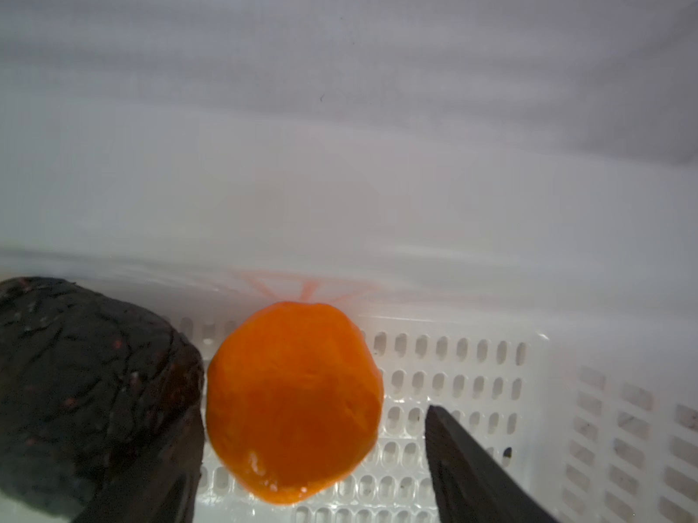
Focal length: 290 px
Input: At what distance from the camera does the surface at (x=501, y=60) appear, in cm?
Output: 13.6 centimeters
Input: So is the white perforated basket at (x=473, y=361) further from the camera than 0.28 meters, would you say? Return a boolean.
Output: false
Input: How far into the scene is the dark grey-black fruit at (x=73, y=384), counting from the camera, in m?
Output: 0.068 meters
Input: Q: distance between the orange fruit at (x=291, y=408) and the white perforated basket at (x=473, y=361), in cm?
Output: 9.4 centimeters
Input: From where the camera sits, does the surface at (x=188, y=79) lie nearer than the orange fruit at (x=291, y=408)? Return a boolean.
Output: false
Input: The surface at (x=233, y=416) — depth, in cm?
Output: 8.5 centimeters
